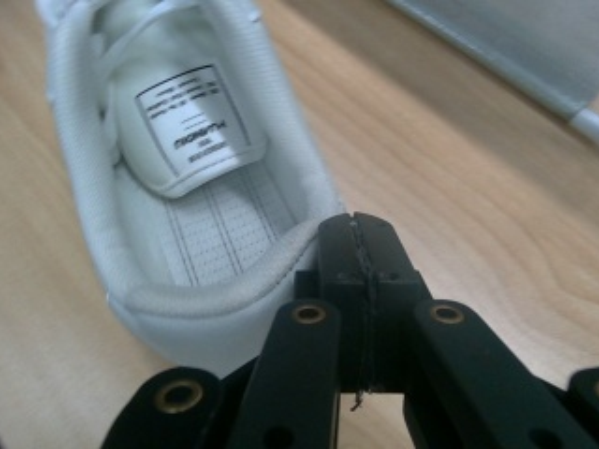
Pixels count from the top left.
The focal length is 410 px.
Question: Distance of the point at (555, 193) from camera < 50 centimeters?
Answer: Yes

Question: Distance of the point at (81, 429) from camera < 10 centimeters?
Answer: No

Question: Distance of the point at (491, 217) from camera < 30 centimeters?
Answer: Yes

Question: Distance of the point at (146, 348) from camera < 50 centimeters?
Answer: Yes

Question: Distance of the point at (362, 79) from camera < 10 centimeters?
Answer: No

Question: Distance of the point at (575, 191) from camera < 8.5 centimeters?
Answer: No

